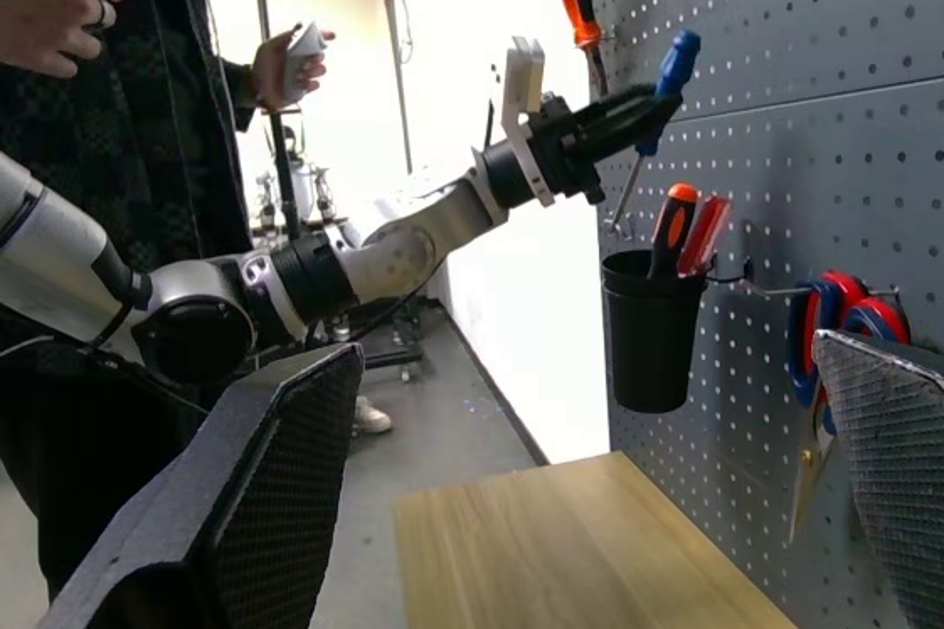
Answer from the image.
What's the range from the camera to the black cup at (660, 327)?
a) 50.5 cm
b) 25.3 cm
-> a
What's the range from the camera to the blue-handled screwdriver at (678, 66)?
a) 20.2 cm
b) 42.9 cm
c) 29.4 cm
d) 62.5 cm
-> b
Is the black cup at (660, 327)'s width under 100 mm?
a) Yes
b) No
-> a
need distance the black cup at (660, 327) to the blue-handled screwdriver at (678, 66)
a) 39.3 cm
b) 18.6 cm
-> b
